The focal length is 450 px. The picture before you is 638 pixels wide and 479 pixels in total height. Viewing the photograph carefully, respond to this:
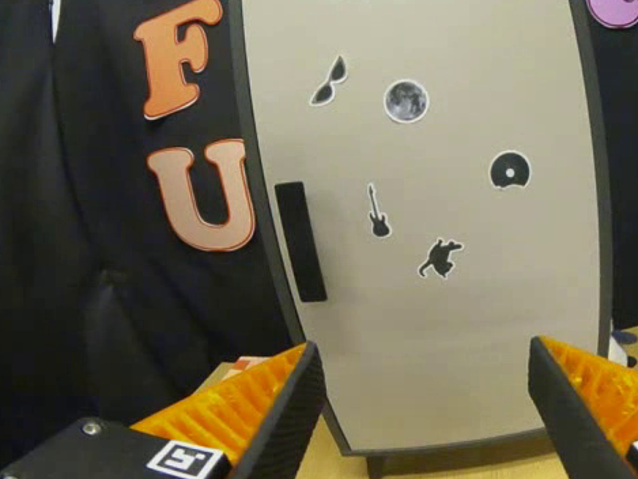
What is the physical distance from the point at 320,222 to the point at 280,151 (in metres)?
0.090

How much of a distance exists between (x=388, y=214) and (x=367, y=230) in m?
0.028

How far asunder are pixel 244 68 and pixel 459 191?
261mm

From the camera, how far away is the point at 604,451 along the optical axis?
0.252ft

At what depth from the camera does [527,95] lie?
14.78 inches

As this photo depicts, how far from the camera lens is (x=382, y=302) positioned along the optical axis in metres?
0.469

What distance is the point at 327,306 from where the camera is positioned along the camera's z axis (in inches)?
18.96

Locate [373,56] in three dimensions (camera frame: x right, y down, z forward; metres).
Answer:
(0.047, -0.199, 0.390)

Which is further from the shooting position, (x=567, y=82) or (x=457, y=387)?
(x=457, y=387)

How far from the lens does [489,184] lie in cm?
40.9

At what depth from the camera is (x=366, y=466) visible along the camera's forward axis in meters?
0.676

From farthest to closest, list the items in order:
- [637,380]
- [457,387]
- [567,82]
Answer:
[457,387] > [567,82] > [637,380]

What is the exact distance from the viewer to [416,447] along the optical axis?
0.551 meters

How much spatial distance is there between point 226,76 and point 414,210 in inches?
29.97

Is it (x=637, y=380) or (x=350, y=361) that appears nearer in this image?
(x=637, y=380)

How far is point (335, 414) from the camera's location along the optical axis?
1.783ft

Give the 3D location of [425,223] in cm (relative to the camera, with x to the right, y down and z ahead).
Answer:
(10.4, -1.7, 43.3)
